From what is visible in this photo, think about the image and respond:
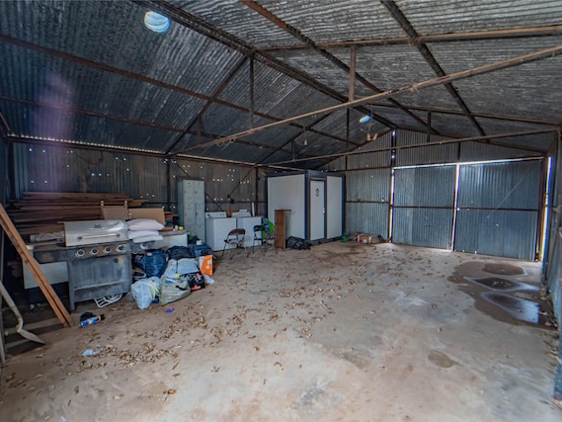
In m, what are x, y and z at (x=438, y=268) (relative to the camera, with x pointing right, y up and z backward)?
(4.01, -1.46, -6.56)

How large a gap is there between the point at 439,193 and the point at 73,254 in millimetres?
10271

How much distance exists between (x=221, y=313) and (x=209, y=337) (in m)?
0.65

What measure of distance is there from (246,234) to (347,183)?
523 cm

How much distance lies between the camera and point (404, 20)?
106 inches

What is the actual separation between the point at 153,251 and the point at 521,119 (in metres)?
7.70

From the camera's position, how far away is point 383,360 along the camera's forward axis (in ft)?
9.29

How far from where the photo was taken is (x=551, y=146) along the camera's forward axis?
6068 mm

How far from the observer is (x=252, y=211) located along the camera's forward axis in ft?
33.6

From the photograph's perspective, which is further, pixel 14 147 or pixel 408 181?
pixel 408 181

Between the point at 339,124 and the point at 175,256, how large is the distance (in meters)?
6.62

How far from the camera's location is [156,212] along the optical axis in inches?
254

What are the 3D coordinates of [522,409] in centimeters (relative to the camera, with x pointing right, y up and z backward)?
(207, -170, -221)

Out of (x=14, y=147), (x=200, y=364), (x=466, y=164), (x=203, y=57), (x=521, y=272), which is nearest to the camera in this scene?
(x=200, y=364)

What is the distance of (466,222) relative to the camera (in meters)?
8.43

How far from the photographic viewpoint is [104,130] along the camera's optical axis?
5.79m

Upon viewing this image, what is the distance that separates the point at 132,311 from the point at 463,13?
5.60 m

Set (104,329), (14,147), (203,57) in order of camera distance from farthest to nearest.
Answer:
(14,147) → (203,57) → (104,329)

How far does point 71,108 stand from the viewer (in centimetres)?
483

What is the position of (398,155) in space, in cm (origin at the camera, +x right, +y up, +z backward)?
(450, 213, -978)

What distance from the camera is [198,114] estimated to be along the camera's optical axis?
6.10m

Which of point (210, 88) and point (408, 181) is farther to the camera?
point (408, 181)

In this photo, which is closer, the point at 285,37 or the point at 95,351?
the point at 95,351
